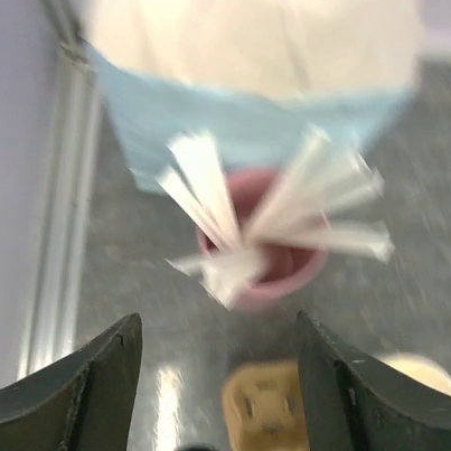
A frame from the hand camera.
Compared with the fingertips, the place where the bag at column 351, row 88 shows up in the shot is higher.
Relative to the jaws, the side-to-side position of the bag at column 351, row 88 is 8.3 cm right.
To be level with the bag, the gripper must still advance 17.6 cm.
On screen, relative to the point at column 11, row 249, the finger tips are lower.
